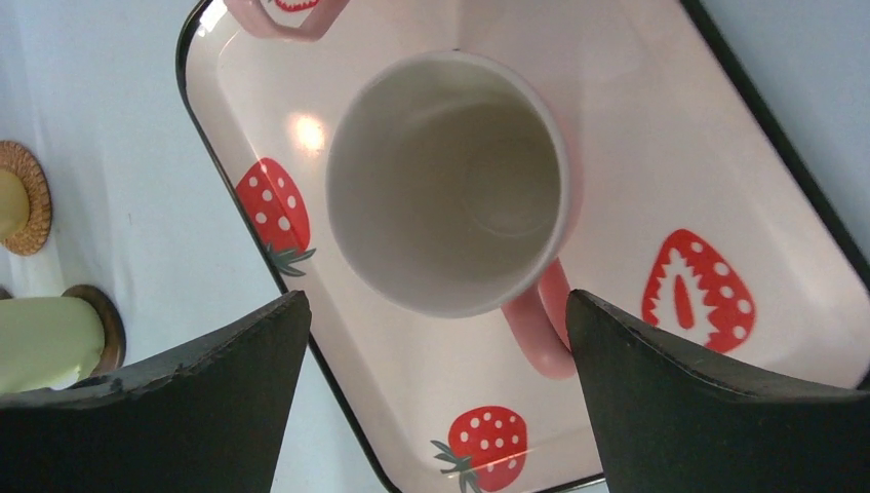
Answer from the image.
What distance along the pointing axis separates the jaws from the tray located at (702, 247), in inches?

1.8 in

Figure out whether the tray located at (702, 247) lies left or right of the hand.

Right

